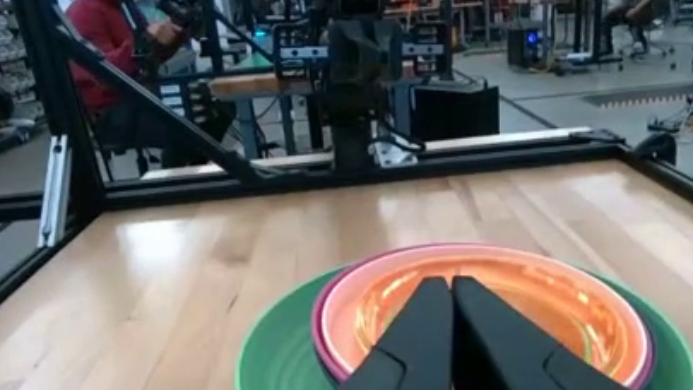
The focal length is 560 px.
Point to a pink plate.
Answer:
(339, 298)

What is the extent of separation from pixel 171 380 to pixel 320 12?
39.6 cm

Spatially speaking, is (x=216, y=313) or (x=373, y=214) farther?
(x=373, y=214)

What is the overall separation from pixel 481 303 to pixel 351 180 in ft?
2.19

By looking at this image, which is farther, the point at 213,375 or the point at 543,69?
the point at 543,69

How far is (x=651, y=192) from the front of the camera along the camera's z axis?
61.6 cm

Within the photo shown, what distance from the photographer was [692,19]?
202.11 inches

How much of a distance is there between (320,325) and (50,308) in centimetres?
32.8

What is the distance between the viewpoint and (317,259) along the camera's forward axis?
55.1cm

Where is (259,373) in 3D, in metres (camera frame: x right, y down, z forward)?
(-0.048, 0.100, 0.312)

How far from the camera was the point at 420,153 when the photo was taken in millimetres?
784

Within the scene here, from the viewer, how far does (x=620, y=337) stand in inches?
11.18

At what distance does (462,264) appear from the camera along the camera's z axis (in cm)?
38.4

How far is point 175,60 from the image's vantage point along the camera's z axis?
7.604ft

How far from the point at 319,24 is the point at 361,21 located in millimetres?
46

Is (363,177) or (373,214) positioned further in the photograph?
(363,177)

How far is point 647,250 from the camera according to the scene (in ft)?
1.59

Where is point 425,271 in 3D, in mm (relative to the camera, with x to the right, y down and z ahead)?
(55, 52, 378)
